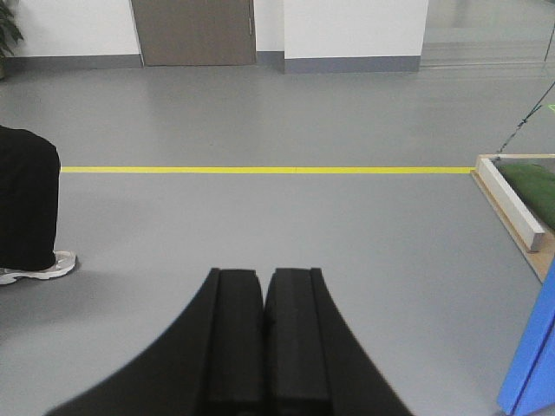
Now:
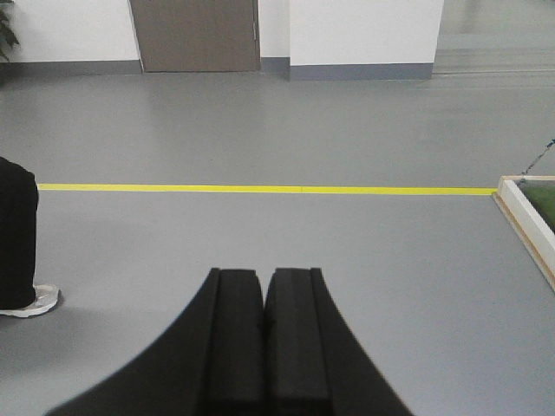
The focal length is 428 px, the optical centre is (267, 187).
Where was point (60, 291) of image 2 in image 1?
[77, 256]
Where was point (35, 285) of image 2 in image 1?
[54, 251]
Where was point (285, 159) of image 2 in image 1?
[281, 143]
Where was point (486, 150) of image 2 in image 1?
[468, 134]
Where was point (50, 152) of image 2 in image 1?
[58, 139]
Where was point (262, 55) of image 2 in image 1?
[257, 50]
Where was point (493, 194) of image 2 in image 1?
[472, 172]
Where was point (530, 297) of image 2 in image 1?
[500, 258]
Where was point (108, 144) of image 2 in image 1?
[113, 131]
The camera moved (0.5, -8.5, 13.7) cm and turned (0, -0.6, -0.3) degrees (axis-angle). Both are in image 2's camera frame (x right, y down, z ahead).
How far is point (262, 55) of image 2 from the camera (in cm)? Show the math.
Same point in image 1: (257, 50)
Lens distortion: small
Corrected for the turn = (257, 50) rotated by (0, 0.6, 0.3) degrees = (262, 50)
Disparity in y = 50 - 55 = -5 px, too small to triangulate
Depth: about 315.8 cm
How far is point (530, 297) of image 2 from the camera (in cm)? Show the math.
Same point in image 1: (500, 258)
Lens distortion: small
Corrected for the turn = (500, 258) rotated by (0, 0.6, 0.3) degrees = (505, 260)
Disparity in y = 260 - 297 = -37 px
Pixels from centre = 260 - 187 = 73 px
Depth = (focal length * move down - pixels from centre * move ahead) / disparity = (428 * (-8.5) - 73 * 13.7) / (-37) = (-3638 - 1000.1) / (-37) = -4638.1 / (-37) = 125.4 cm
